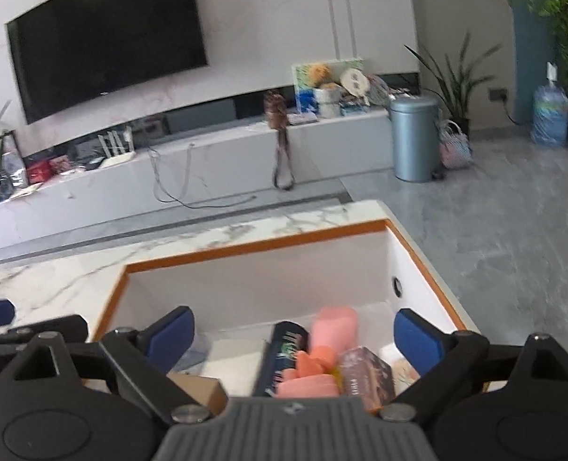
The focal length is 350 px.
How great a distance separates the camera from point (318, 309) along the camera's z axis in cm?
41.0

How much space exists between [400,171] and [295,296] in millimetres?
1472

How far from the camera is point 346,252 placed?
374 mm

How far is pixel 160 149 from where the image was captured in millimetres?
1784

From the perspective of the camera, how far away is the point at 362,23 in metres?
1.70

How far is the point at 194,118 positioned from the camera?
1921 millimetres

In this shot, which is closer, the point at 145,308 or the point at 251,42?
the point at 145,308

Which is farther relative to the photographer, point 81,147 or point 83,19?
point 81,147

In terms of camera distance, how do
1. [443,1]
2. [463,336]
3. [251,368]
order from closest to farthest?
[463,336] < [251,368] < [443,1]

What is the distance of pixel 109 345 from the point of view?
0.08m

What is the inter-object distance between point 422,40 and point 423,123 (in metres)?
0.69

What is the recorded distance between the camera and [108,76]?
5.402ft

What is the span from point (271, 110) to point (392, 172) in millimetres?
713

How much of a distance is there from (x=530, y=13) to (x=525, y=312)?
6.873ft

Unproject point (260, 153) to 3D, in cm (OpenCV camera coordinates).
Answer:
(-12.2, -39.3, 176.8)

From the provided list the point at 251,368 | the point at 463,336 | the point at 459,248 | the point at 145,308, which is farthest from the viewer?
the point at 459,248

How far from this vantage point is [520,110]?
196.0 centimetres

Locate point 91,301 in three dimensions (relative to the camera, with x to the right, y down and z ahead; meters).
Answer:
(-0.318, 0.116, 0.514)

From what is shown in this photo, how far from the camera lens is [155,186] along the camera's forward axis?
179.0 centimetres

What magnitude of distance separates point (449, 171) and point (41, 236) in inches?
96.71

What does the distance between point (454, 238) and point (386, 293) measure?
945 millimetres

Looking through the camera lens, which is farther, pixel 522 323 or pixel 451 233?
pixel 451 233

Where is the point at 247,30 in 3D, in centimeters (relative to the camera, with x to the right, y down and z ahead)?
(-20.1, -107.3, 167.6)
